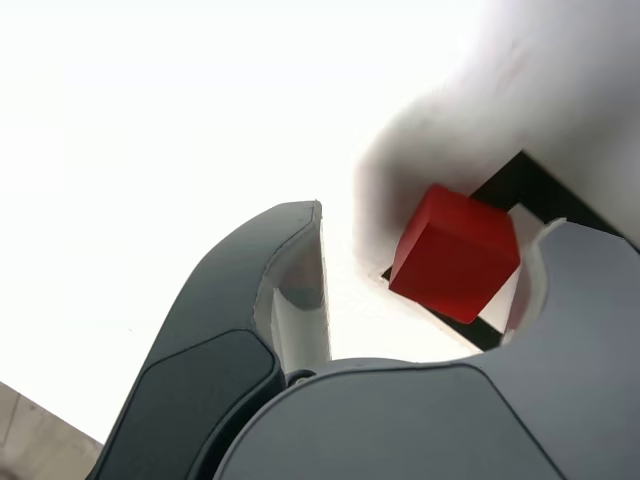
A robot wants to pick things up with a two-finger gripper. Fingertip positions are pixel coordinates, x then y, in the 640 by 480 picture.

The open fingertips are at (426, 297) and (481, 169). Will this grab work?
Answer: Yes

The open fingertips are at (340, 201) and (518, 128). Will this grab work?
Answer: No

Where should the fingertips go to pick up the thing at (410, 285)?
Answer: [[380, 273], [551, 223]]

